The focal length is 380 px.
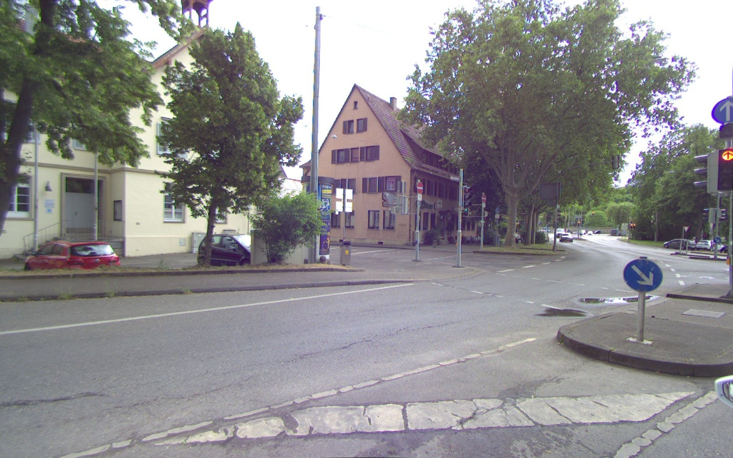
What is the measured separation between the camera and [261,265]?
11.2 m

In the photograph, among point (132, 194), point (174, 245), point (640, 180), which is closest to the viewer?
point (132, 194)

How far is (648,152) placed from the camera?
73.3 metres

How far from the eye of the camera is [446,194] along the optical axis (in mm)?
39572

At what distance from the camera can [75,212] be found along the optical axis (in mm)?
21398

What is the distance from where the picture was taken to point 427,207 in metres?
35.7

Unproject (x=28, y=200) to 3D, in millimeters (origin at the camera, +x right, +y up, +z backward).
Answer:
(-17568, 1538, -19381)

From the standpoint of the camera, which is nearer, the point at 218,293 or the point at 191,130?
the point at 218,293

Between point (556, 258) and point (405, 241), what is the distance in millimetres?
13865

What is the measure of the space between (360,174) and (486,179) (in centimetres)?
1205

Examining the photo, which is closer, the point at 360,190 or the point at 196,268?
the point at 196,268

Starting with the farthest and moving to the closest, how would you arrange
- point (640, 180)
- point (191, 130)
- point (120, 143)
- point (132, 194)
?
point (640, 180)
point (132, 194)
point (120, 143)
point (191, 130)

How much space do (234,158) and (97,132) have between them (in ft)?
18.4

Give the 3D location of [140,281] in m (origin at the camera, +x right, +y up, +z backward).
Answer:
(-5.05, -1.06, -8.30)

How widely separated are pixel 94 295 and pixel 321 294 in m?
4.37

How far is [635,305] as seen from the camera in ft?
25.5

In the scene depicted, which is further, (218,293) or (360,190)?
(360,190)

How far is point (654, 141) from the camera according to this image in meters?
75.8

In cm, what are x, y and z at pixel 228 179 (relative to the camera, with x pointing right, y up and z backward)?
(-398, 143, -1063)

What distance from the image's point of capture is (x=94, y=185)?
22.0 m

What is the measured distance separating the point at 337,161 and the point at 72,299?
3068 cm

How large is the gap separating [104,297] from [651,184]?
80290 millimetres

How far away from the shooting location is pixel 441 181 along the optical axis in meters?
38.7
